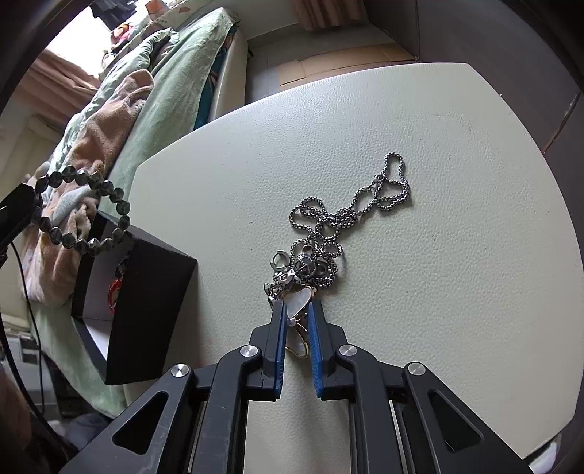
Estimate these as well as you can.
1. Guess how far the box at pixel column 146, row 292 is from the lens. Tell me briefly.
Maybe 12 centimeters.
2. I'd like the distance from the camera to the white heart-shaped pendant at pixel column 300, row 305. Tell me briefly.
About 13 centimeters.
3. From the camera's point of view, is the pale table at pixel column 456, row 255 more than 23 centimeters away?
nope
4. What's the distance from my viewpoint to the spot at column 453, row 381? Tell me briefly.
About 9 centimeters from the camera.
5. Straight-line distance, the white heart-shaped pendant at pixel column 300, row 305 to the spot at column 482, row 297? Tell me briefly.
Around 11 centimeters.
6. For the spot at column 482, row 297 and the spot at column 413, row 162, whose distance to the camera is larger? Tell me briefly.
The spot at column 413, row 162 is more distant.
